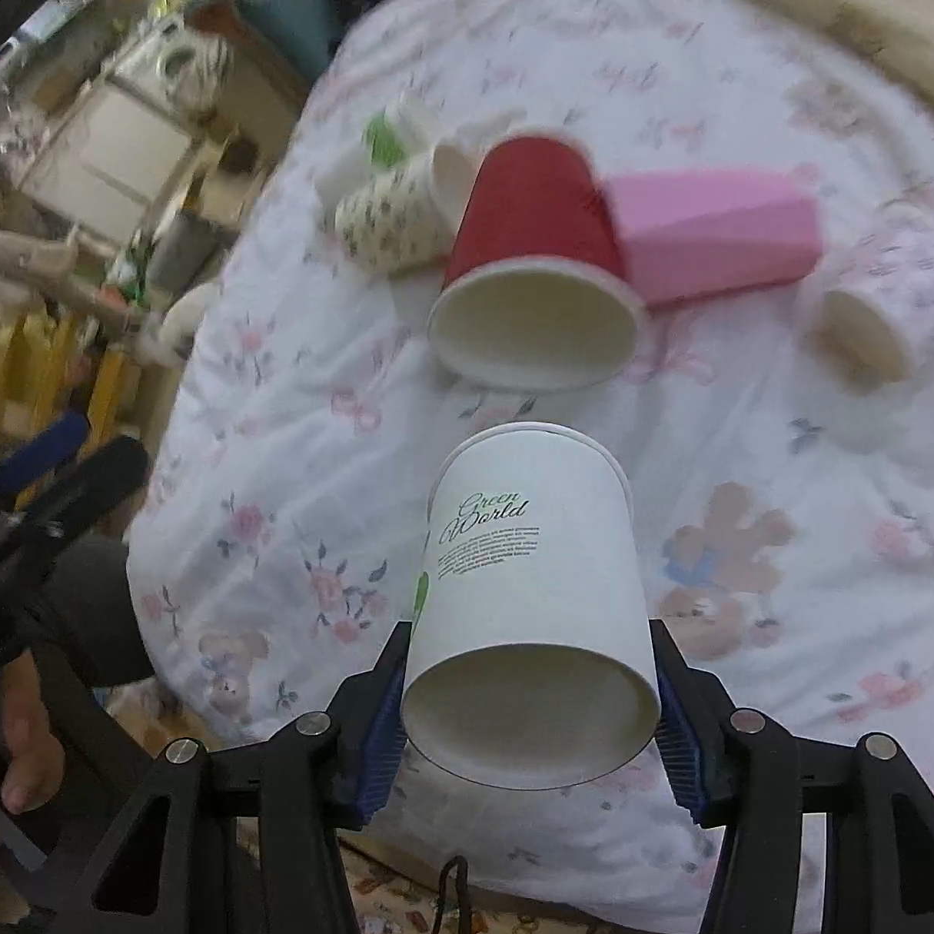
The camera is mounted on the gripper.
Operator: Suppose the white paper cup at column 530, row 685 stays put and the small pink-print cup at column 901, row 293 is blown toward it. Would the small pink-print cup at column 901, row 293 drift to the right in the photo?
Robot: no
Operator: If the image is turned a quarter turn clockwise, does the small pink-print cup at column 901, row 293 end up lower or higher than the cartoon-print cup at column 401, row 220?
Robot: lower
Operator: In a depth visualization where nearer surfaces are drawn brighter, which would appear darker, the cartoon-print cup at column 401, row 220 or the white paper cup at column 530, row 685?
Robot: the cartoon-print cup
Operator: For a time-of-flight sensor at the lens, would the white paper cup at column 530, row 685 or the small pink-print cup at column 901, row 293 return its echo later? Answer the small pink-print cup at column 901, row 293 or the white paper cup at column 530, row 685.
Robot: the small pink-print cup
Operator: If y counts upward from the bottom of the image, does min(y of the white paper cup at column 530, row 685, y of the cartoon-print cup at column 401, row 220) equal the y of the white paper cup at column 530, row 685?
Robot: yes
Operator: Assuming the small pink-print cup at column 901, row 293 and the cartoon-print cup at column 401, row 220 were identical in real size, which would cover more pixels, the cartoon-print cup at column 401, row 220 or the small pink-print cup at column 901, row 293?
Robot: the small pink-print cup
